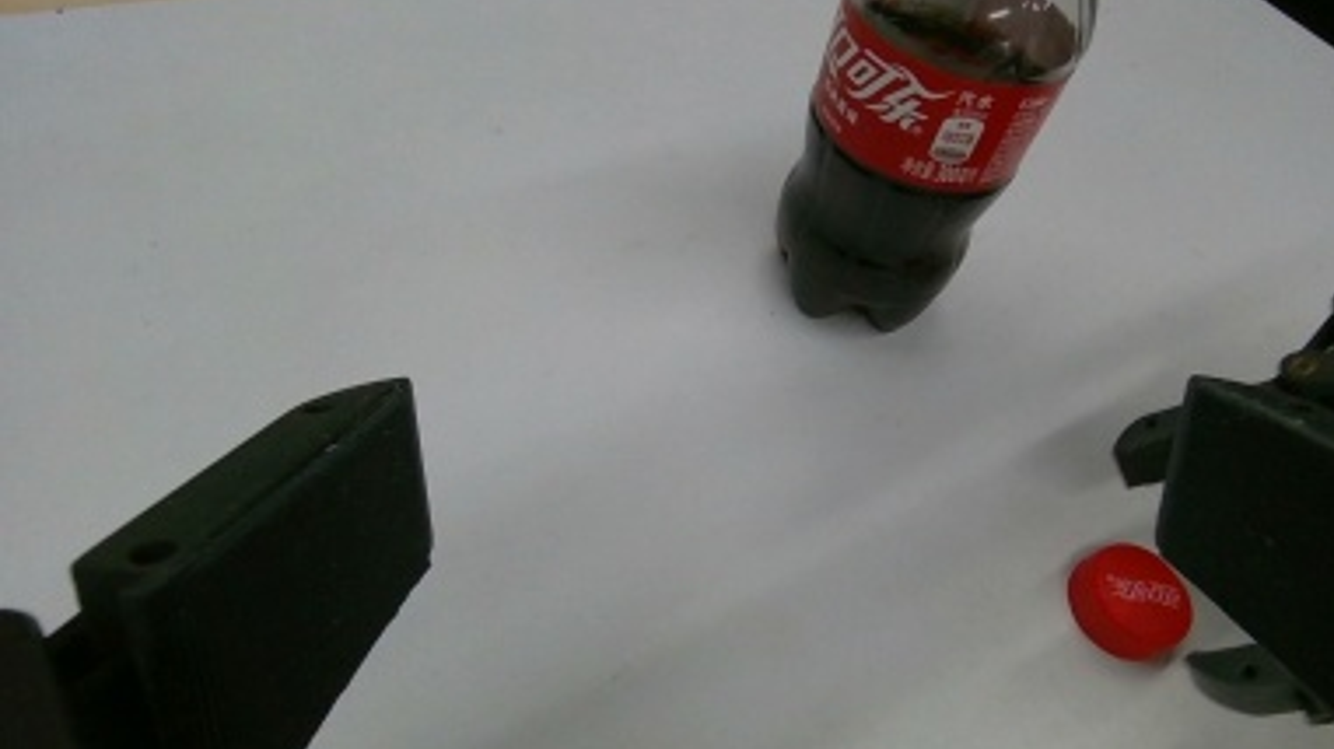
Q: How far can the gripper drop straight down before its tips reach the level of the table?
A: 9.5 cm.
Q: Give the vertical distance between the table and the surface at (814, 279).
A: 1.8 cm.
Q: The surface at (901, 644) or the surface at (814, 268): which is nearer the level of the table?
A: The surface at (901, 644).
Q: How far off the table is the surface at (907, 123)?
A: 8.1 cm.
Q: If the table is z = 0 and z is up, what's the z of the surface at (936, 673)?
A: 0.0 cm.
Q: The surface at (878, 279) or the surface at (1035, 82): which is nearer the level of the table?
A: The surface at (878, 279).
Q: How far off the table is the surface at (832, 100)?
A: 7.3 cm.
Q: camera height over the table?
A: 19.0 cm.
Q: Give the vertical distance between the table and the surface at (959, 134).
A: 8.2 cm.
